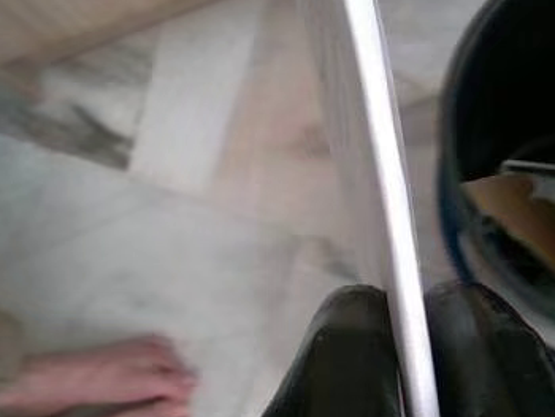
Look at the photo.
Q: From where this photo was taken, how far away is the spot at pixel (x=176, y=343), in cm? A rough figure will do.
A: The distance between the lens and the spot at pixel (x=176, y=343) is 73 centimeters.
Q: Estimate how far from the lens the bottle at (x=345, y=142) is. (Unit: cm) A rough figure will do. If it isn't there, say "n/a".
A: n/a
